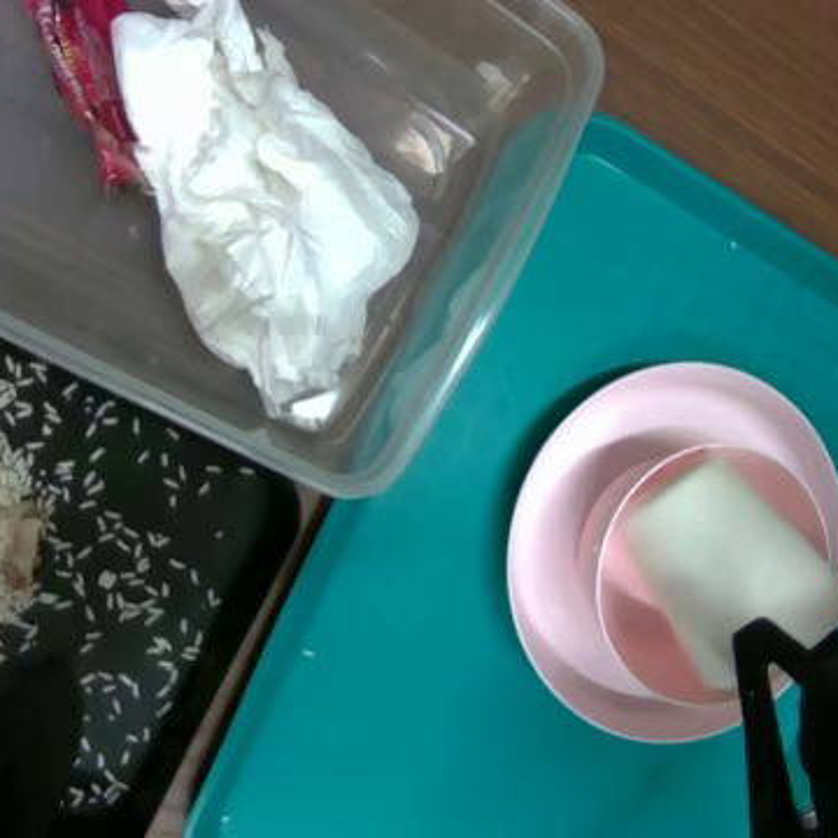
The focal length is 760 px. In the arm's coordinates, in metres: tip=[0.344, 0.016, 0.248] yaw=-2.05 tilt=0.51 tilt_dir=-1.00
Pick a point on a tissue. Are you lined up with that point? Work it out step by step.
Tissue: at (289, 217)
Where the gripper would land: (291, 484)
Error right in the picture: about -0.003 m
Error up in the picture: about 0.110 m
Picture right, in the arm's axes = (cos(yaw), sin(yaw)) = (cos(-2.05), sin(-2.05)) = (-0.461, -0.887)
Picture up, in the arm's axes = (-sin(yaw), cos(yaw)) = (0.887, -0.461)
Move = error right * picture right + error up * picture up = -0.003 * (-0.461, -0.887) + 0.110 * (0.887, -0.461) = (0.099, -0.048) m
Target = tip + move = (0.344, 0.016) + (0.099, -0.048) = (0.443, -0.032) m
Distance to move = sqrt(0.099^2 + (-0.048)^2) = 0.110 m
Lined up (within 0.02 m)? 0.110 >= 0.02, so no
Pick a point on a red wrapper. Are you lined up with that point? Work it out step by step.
Red wrapper: at (94, 101)
Where the gripper would land: (291, 484)
Error right in the picture: about -0.075 m
Error up in the picture: about 0.147 m
Picture right, in the arm's axes = (cos(yaw), sin(yaw)) = (cos(-2.05), sin(-2.05)) = (-0.461, -0.887)
Picture up, in the arm's axes = (-sin(yaw), cos(yaw)) = (0.887, -0.461)
Move = error right * picture right + error up * picture up = -0.075 * (-0.461, -0.887) + 0.147 * (0.887, -0.461) = (0.165, -0.001) m
Target = tip + move = (0.344, 0.016) + (0.165, -0.001) = (0.509, 0.015) m
Distance to move = sqrt(0.165^2 + (-0.001)^2) = 0.165 m
Lined up (within 0.02 m)? 0.165 >= 0.02, so no
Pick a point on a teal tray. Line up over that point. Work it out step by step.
Teal tray: at (403, 736)
Where the gripper would land: (291, 484)
Error right in the picture: about 0.053 m
Error up in the picture: about -0.122 m
Picture right, in the arm's axes = (cos(yaw), sin(yaw)) = (cos(-2.05), sin(-2.05)) = (-0.461, -0.887)
Picture up, in the arm's axes = (-sin(yaw), cos(yaw)) = (0.887, -0.461)
Move = error right * picture right + error up * picture up = 0.053 * (-0.461, -0.887) + (-0.122) * (0.887, -0.461) = (-0.133, 0.009) m
Target = tip + move = (0.344, 0.016) + (-0.133, 0.009) = (0.211, 0.025) m
Distance to move = sqrt((-0.133)^2 + 0.009^2) = 0.133 m
Lined up already (within 0.02 m)? 0.133 >= 0.02, so no
